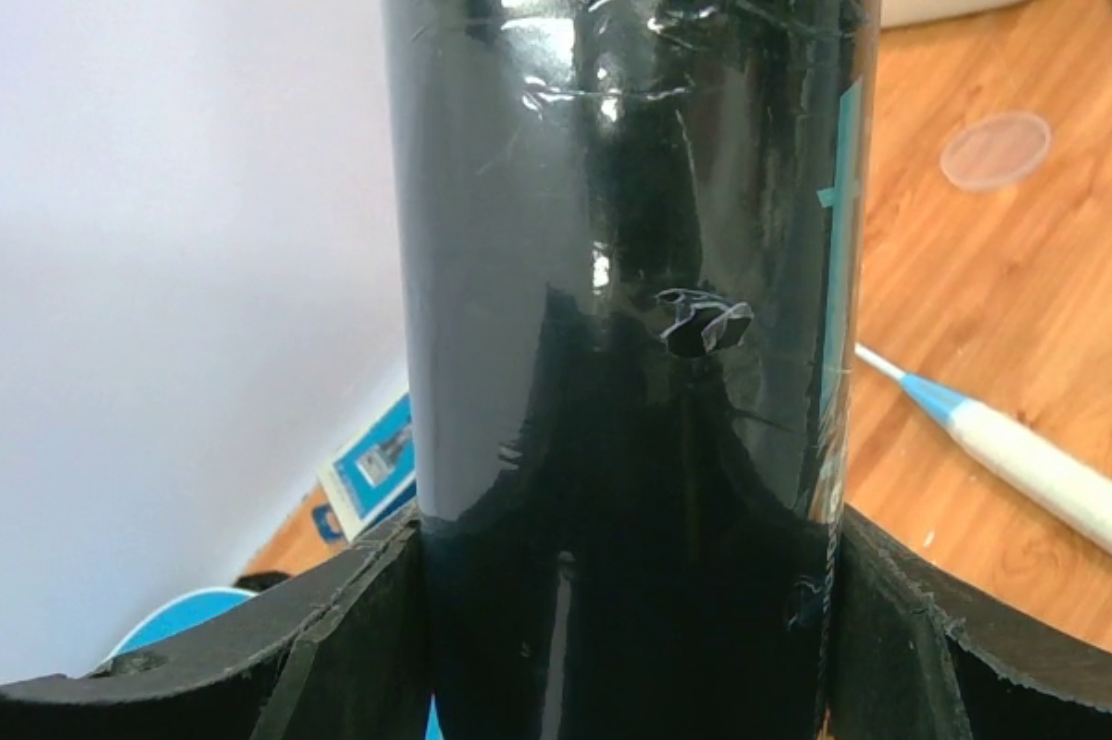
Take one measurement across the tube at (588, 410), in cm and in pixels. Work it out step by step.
True span ≈ 5.8 cm
Edges: (413, 410), (844, 410)
Span in pixels = 844 - 413 = 431 px
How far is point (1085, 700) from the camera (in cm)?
6.4
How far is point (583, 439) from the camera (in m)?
0.095
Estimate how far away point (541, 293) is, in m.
0.092
